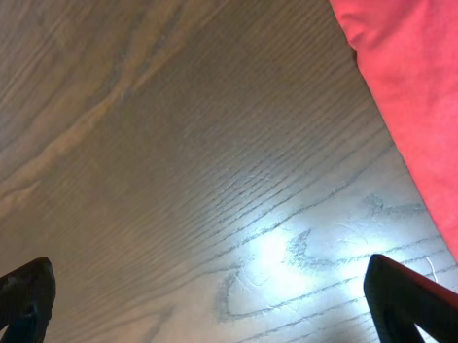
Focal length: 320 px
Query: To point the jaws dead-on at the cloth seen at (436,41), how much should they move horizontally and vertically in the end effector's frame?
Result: right by 14.6 centimeters, up by 6.1 centimeters
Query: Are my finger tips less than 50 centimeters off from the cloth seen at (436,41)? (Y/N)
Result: Y
